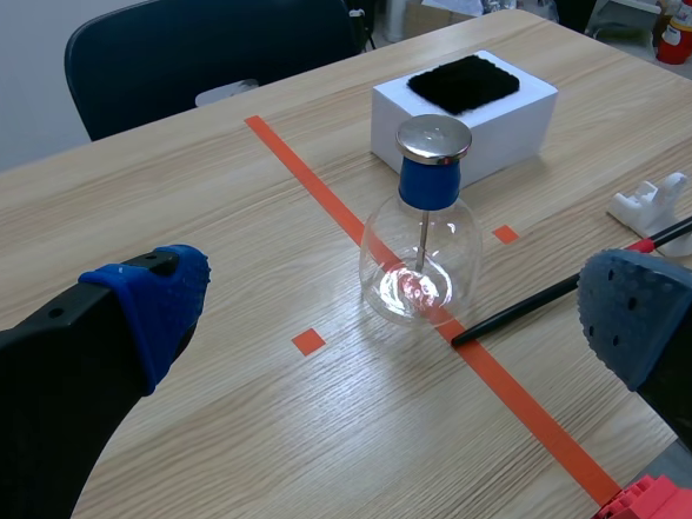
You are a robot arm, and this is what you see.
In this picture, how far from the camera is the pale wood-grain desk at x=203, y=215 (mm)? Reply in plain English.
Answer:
From the lens, the pale wood-grain desk at x=203, y=215 is about 465 mm away.
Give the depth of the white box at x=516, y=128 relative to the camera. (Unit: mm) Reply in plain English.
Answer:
The white box at x=516, y=128 sits 466 mm from the camera.
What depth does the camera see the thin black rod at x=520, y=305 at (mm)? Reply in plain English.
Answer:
Measured from the camera, the thin black rod at x=520, y=305 is 368 mm away.
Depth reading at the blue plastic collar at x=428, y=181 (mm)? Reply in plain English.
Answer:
Relative to the camera, the blue plastic collar at x=428, y=181 sits at a depth of 288 mm.
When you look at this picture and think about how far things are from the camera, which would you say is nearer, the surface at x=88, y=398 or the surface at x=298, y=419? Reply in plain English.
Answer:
Between the surface at x=88, y=398 and the surface at x=298, y=419, the one closer to the camera is the surface at x=88, y=398.
